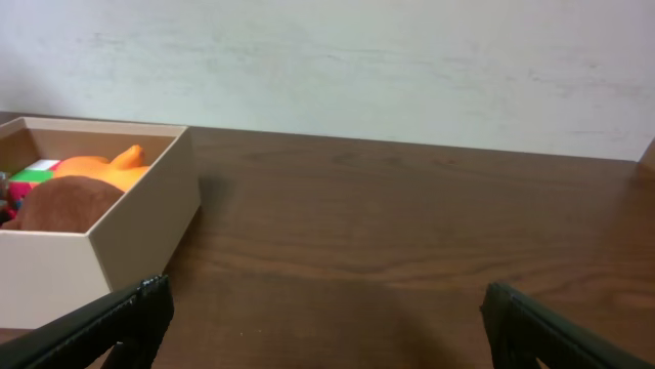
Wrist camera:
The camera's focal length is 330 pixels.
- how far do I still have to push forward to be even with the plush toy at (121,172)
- I'd say 0.240m.
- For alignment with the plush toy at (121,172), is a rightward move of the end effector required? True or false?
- false
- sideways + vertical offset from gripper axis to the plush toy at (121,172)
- The gripper should go 0.211m left and 0.060m down.
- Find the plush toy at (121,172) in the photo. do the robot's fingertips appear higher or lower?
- In the photo, the robot's fingertips appear lower than the plush toy at (121,172).
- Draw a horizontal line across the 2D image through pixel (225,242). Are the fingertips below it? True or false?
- True.
